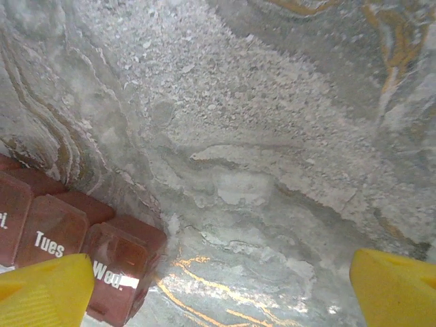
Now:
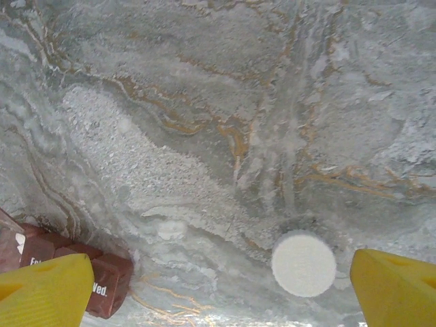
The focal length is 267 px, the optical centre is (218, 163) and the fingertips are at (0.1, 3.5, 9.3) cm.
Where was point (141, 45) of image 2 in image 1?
out of view
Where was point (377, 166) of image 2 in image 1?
out of view
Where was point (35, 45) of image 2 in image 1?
out of view
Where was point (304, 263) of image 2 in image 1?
out of view
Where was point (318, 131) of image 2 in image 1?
out of view
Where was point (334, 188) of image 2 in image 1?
out of view
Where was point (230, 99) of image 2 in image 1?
out of view
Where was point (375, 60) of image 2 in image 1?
out of view
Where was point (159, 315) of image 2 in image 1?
[201, 323]
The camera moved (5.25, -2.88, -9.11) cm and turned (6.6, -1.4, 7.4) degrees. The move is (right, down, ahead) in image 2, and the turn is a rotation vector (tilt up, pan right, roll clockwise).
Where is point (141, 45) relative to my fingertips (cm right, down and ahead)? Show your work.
Match in image 1: out of view, so can't triangulate
Depth by eye ≈ 21.5 cm
Right of the camera = (x − centre x) × depth ÷ focal length = (141 − 218) × 21.5 ÷ 267 = -6.2 cm
Down from the camera = (y − centre y) × depth ÷ focal length = (45 − 163) × 21.5 ÷ 267 = -9.5 cm
Offset = (right, down, depth) − fingertips = (-6.2, -9.5, 21.5) − (0.1, 3.5, 9.3) = (-6.3, -13.0, 12.2) cm
If I closed now, would that point be between the fingertips? no
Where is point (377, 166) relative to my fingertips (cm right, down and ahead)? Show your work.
Match in image 1: out of view, so can't triangulate
Depth by eye ≈ 17.7 cm
Right of the camera = (x − centre x) × depth ÷ focal length = (377 − 218) × 17.7 ÷ 267 = 10.5 cm
Down from the camera = (y − centre y) × depth ÷ focal length = (166 − 163) × 17.7 ÷ 267 = 0.2 cm
Offset = (right, down, depth) − fingertips = (10.5, 0.2, 17.7) − (0.1, 3.5, 9.3) = (10.4, -3.3, 8.4) cm
If I closed now, would that point be between the fingertips? no
